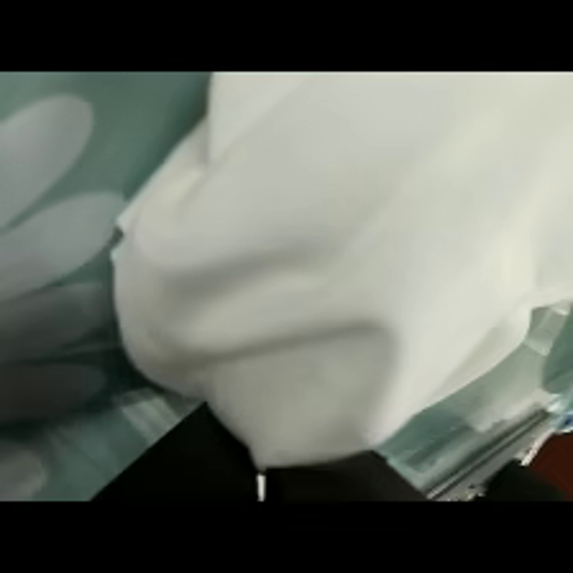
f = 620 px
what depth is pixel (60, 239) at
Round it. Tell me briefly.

Close to 0.11 m.

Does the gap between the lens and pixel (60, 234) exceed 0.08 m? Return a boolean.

true

